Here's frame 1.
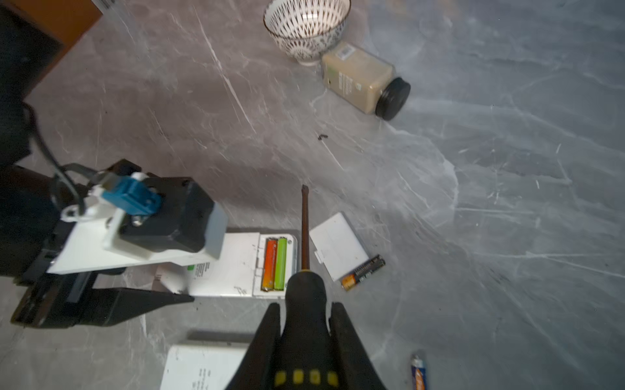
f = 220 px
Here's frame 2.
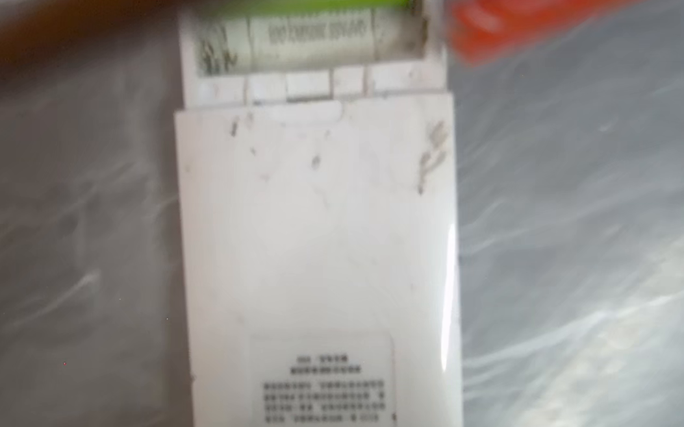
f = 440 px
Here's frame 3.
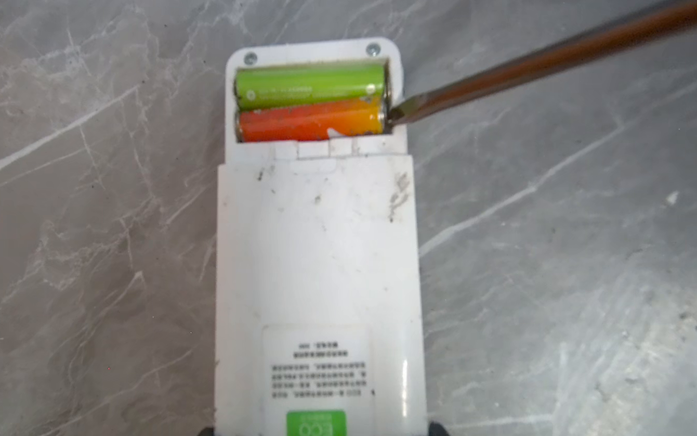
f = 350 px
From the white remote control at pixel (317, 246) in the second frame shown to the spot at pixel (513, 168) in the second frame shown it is 0.047m.
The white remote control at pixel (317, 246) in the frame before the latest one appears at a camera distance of 0.085m.
